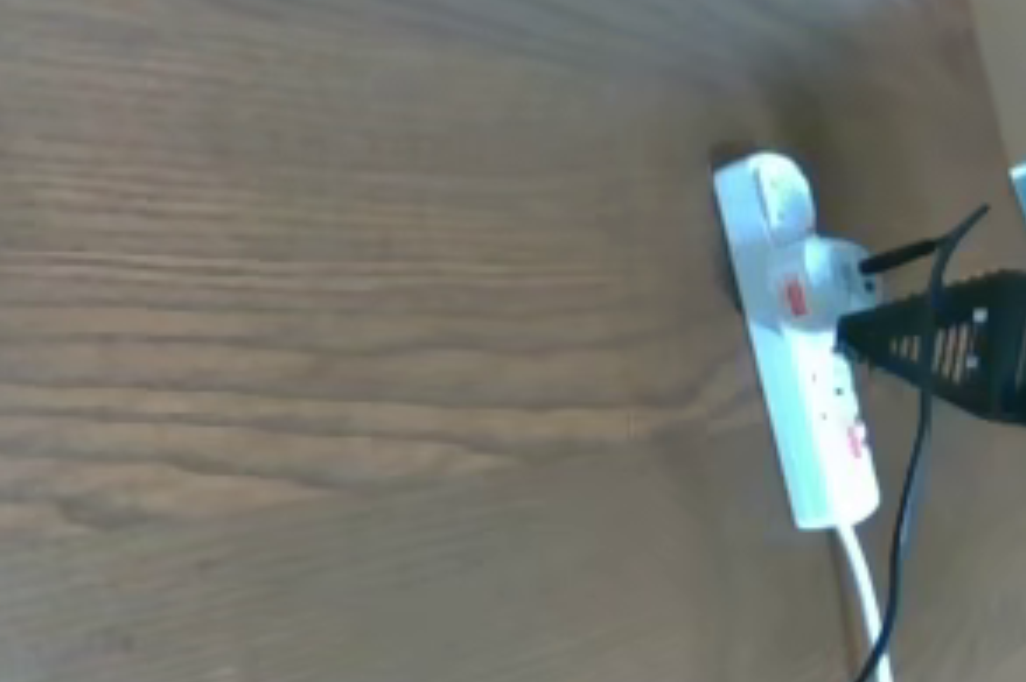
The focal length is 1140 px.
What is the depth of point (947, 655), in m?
0.698
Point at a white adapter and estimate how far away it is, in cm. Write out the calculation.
Location: (803, 281)
Endpoints: (774, 154), (861, 518)
Size in pixels = √((861 - 774)² + (518 - 154)²) = 374 px
True size ≈ 20.3 cm
Depth = focal length · true size / size in pixels = 1140 · 20.3 / 374 = 61.9 cm
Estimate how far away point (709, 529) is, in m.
0.567
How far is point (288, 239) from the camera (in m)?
0.435
